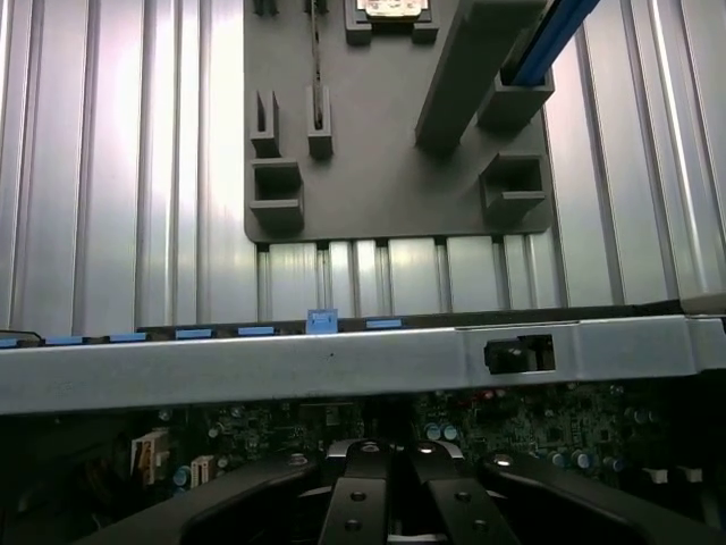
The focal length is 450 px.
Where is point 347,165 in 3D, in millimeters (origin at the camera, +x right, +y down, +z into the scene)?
(-10, -79, 313)

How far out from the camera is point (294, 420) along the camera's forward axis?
0.267 metres

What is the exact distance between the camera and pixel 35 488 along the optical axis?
0.177 meters

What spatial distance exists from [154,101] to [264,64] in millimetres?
84

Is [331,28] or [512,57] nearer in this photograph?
[512,57]

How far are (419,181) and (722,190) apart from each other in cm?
22.1

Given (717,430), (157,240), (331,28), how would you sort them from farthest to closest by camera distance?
(331,28) → (157,240) → (717,430)

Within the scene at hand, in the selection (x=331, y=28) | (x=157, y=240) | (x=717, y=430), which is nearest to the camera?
(x=717, y=430)

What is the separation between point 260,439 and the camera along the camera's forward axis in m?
0.264

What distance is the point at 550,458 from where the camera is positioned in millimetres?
264

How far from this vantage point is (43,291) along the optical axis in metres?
0.294

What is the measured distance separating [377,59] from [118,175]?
0.203 metres

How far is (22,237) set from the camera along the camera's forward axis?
30.0 cm

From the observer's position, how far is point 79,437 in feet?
0.681

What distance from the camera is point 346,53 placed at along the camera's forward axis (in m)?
0.328

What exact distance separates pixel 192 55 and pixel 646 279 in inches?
14.34

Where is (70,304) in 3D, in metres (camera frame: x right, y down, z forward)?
(-0.192, 0.018, 0.293)

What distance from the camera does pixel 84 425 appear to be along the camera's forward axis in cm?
21.2

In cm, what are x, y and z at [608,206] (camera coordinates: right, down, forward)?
(17.6, -5.1, 31.7)

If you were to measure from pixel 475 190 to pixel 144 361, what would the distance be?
25.1cm

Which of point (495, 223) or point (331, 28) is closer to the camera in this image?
point (495, 223)

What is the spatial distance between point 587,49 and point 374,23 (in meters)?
0.164
